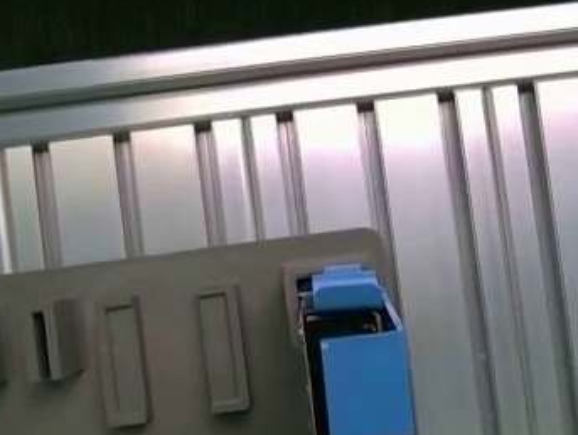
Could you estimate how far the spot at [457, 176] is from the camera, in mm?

322

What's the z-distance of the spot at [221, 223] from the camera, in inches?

12.7

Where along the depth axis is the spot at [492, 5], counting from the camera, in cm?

109.2

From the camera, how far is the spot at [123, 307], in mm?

307

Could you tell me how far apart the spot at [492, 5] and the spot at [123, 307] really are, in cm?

96.9

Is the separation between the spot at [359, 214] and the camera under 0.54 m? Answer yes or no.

yes

